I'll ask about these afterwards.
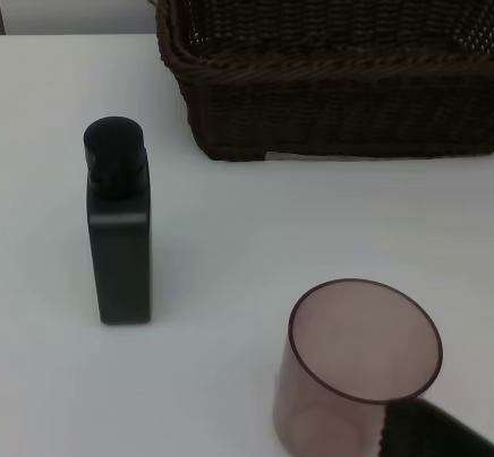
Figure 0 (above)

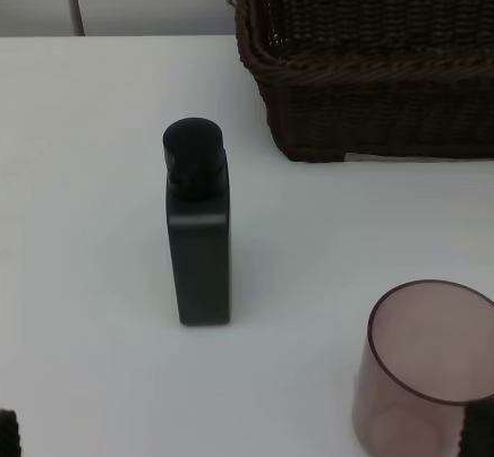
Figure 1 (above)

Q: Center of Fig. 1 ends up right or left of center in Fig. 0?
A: left
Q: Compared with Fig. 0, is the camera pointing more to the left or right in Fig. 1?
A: left
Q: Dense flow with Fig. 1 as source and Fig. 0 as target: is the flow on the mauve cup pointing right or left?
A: left
